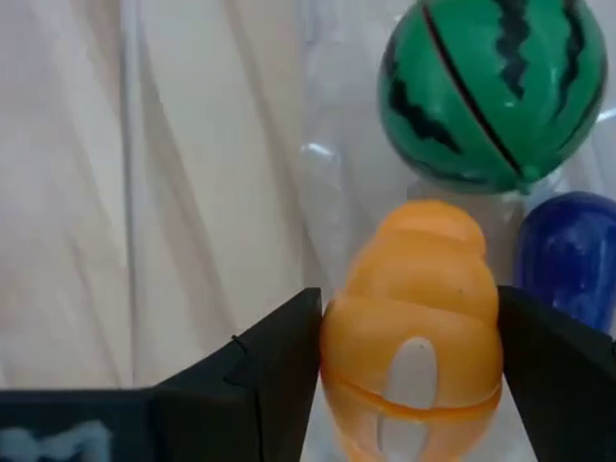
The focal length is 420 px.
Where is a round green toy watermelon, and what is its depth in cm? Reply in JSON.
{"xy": [496, 64], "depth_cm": 9.3}
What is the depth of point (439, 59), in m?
0.098
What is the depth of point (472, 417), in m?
0.086
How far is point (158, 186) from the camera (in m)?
0.185
